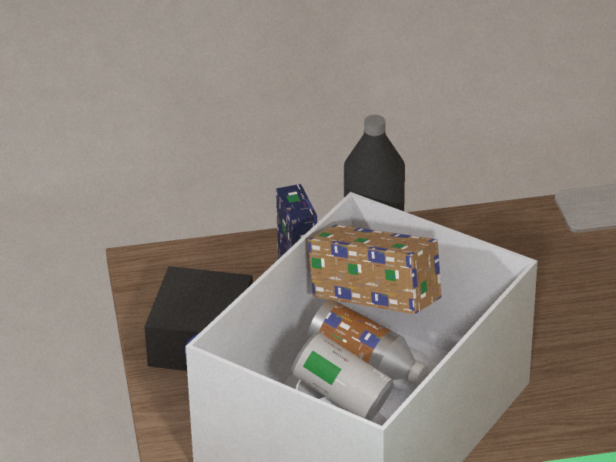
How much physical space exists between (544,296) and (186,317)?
0.548 m

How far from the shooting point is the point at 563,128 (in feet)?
14.800

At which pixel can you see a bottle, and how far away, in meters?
(368,341), 2.748 meters

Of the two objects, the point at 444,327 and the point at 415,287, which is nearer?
the point at 415,287

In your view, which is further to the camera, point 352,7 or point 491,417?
point 352,7

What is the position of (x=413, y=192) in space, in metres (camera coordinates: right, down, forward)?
(0.223, -0.082, 4.331)

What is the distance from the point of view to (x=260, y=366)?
2832 mm

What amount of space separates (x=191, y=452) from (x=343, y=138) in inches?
70.06

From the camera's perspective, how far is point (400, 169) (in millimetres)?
2917

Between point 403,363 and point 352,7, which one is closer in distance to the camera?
point 403,363

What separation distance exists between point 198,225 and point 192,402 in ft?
5.148

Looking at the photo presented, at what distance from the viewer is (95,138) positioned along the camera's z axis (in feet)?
14.794

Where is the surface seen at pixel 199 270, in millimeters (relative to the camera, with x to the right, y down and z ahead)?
(-159, 58, 3001)

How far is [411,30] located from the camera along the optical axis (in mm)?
4850

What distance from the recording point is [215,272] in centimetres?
299.6

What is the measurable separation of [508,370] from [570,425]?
118 mm

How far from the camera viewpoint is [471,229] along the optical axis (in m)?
3.196

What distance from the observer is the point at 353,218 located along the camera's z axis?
292.5cm
